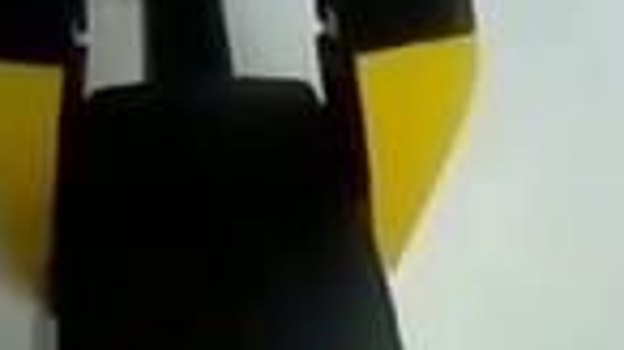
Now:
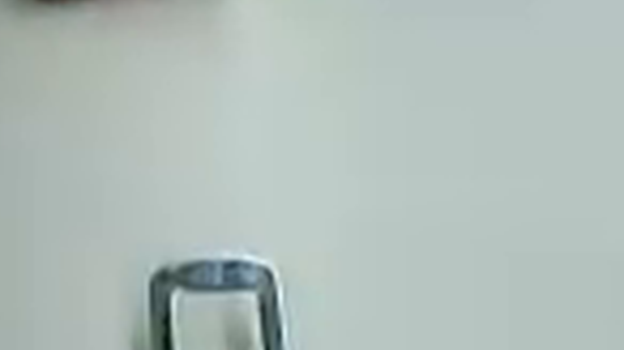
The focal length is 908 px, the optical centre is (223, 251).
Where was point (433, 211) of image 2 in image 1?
out of view
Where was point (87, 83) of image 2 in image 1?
out of view
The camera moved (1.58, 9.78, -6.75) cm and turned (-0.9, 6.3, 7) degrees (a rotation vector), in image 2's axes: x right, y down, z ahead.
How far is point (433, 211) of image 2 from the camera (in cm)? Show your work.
Match in image 1: out of view, so can't triangulate
Estimated depth ≈ 18.7 cm
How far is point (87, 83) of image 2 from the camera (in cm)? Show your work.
Match in image 1: out of view, so can't triangulate
Estimated depth ≈ 20.3 cm
